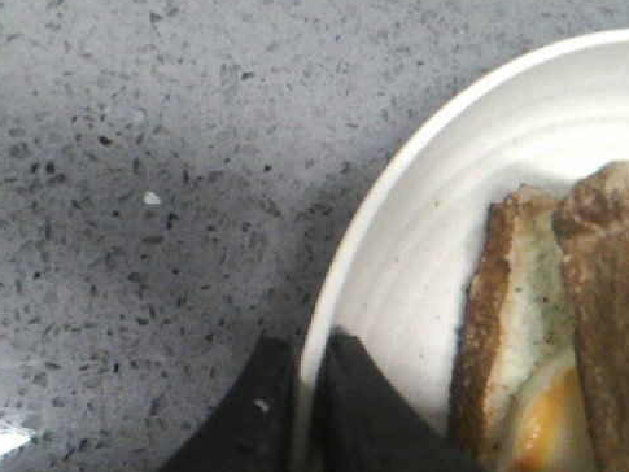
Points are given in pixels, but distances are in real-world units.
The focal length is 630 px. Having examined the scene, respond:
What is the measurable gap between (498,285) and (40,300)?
0.092m

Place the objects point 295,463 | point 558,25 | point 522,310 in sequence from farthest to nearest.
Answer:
1. point 558,25
2. point 522,310
3. point 295,463

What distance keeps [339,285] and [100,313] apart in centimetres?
4.8

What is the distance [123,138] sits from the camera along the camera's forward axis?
0.131 metres

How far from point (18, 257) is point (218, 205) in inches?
1.57

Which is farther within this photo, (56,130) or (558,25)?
(558,25)

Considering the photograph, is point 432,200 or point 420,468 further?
point 432,200

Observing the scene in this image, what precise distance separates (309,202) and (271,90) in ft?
0.088

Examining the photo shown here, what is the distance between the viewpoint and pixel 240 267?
13.4cm

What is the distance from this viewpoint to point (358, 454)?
80 mm

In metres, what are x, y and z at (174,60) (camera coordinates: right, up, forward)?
(-0.030, 0.038, 0.137)

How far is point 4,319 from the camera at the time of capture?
0.119m

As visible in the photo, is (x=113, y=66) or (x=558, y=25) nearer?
(x=113, y=66)

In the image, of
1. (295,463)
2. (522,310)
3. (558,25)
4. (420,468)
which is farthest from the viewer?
(558,25)

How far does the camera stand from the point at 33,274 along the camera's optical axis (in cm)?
12.2

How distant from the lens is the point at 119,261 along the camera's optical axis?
12.7cm

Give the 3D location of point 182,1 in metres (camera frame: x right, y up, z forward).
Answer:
(-0.029, 0.051, 0.139)

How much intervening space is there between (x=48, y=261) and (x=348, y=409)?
6.7 centimetres

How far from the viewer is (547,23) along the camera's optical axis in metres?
0.168

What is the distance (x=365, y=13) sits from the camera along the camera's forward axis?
15.2cm

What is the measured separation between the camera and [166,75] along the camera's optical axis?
5.33 inches

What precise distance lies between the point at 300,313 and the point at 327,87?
0.171 ft

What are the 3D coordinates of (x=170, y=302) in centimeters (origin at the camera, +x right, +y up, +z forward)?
(-2.9, -1.4, 12.8)
